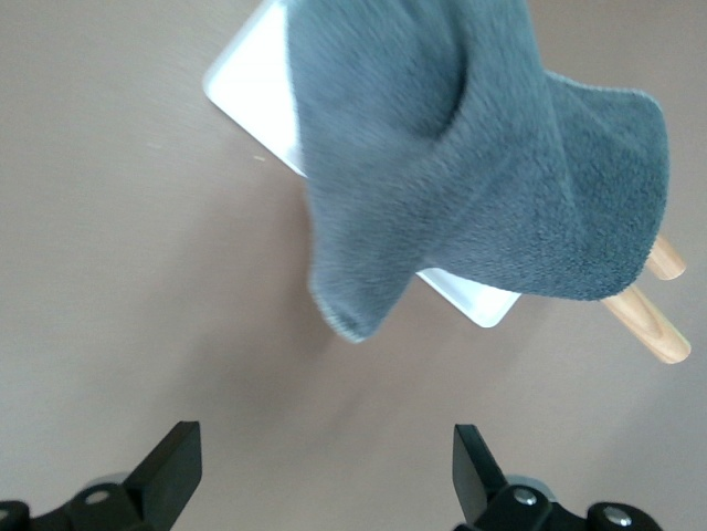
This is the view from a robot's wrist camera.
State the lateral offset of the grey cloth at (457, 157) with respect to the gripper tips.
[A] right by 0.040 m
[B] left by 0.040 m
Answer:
[A]
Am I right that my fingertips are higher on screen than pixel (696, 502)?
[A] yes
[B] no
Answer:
[A]
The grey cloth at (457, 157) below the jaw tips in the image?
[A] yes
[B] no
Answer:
[B]
